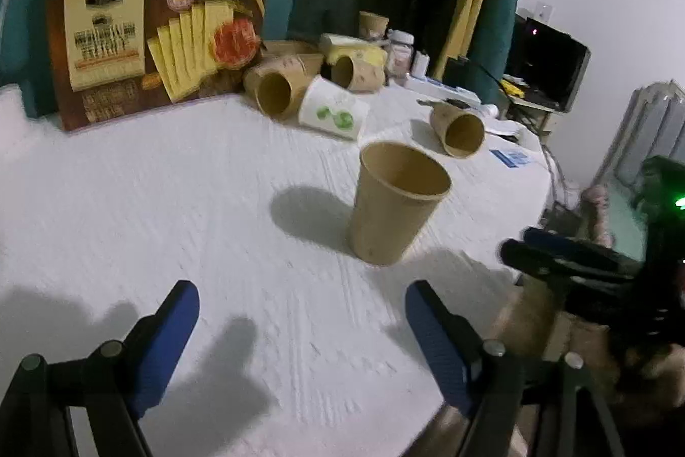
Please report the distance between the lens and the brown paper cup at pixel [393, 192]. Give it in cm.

Approximately 19.4 cm.

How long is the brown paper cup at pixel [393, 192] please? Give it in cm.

Approximately 9.7 cm.

